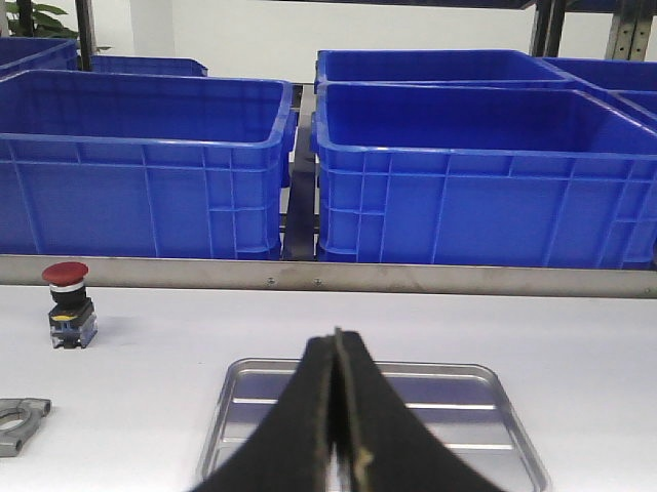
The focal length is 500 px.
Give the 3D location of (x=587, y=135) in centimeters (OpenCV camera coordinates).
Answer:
(39.0, -14.7, 75.8)

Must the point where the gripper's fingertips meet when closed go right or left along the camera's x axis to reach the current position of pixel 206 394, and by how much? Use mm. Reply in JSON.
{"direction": "left", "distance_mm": 103}

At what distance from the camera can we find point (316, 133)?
1.962ft

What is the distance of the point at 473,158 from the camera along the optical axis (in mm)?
551

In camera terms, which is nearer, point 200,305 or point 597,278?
point 200,305

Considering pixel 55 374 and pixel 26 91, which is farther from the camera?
pixel 26 91

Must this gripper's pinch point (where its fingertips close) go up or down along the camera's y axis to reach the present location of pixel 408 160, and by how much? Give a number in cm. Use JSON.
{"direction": "up", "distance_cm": 11.3}

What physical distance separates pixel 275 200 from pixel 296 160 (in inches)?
13.66

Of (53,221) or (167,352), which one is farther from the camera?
(53,221)

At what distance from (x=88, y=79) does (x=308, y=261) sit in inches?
19.05

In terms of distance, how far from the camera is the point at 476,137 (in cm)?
85.0

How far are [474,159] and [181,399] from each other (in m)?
0.380

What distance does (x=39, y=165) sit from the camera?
549 millimetres

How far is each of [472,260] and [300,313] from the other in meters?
0.222

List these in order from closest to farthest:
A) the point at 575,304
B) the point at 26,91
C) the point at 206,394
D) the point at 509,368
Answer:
the point at 206,394 < the point at 509,368 < the point at 575,304 < the point at 26,91

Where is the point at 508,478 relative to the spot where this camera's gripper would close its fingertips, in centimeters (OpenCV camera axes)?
(12.3, 13.6, 23.3)

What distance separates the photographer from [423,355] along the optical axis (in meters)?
0.490

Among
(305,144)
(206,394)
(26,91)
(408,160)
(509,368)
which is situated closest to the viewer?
(206,394)

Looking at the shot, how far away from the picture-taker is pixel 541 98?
819 mm

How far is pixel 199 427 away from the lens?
0.389 metres

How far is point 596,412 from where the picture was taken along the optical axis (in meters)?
0.420

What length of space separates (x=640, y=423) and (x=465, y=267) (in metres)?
0.245

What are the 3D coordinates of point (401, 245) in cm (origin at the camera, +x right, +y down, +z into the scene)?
(9.2, 1.3, 60.7)

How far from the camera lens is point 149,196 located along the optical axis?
56.7 centimetres

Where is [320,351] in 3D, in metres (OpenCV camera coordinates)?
(-0.001, 0.024, 0.103)

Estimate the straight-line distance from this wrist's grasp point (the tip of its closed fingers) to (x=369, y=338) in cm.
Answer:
40.6

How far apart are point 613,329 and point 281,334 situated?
353mm
